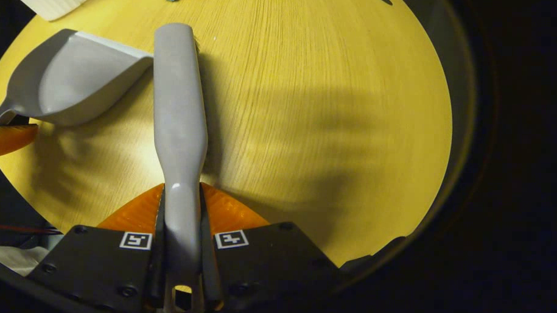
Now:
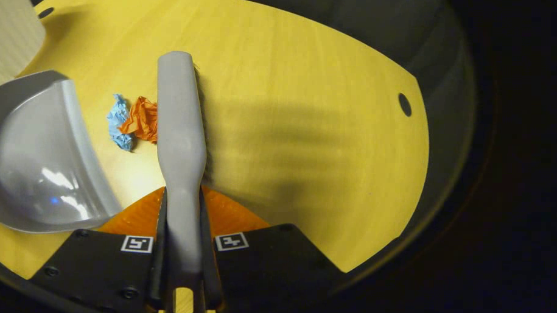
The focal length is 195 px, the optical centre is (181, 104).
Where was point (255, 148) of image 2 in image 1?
out of view
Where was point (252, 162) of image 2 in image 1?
out of view
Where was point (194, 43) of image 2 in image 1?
out of view
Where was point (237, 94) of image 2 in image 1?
out of view
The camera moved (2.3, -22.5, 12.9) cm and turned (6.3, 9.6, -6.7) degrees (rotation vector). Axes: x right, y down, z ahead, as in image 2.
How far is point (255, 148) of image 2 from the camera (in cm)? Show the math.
In image 1: out of view, so can't triangulate
Depth ≈ 17.0 cm
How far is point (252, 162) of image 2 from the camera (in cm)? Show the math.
In image 1: out of view, so can't triangulate
Depth ≈ 16.4 cm
